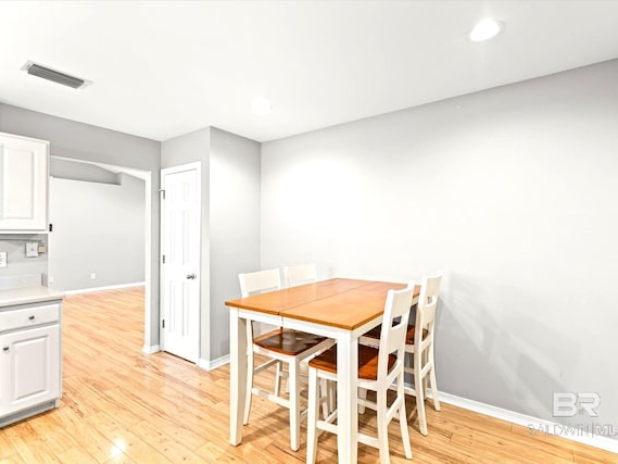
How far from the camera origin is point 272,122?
3.32m

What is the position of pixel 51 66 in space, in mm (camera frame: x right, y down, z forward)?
(-1749, -1124, 2242)

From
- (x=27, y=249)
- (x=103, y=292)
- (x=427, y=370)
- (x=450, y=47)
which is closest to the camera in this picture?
(x=450, y=47)

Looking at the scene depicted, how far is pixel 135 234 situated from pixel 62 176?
6.21 ft

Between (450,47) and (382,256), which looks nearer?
(450,47)

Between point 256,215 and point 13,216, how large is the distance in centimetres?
220

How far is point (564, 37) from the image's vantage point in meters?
1.87

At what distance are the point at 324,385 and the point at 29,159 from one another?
3005 millimetres

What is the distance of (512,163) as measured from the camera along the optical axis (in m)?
2.42

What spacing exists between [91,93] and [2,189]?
103cm

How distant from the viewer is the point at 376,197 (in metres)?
3.11

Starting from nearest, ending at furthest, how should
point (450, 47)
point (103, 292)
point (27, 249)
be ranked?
point (450, 47)
point (27, 249)
point (103, 292)

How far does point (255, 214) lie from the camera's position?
3.98 metres

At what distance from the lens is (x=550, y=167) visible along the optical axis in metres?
2.28

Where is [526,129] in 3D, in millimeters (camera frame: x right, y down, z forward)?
(1599, -752, 2369)

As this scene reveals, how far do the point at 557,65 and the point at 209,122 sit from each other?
2.92m

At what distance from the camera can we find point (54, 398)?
2559 mm

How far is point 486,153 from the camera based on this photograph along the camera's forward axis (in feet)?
8.32

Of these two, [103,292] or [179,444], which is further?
[103,292]

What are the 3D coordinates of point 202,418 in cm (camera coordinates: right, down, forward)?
(-80, 140, 246)

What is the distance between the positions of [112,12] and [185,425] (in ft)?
8.59

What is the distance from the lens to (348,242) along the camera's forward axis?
329 cm
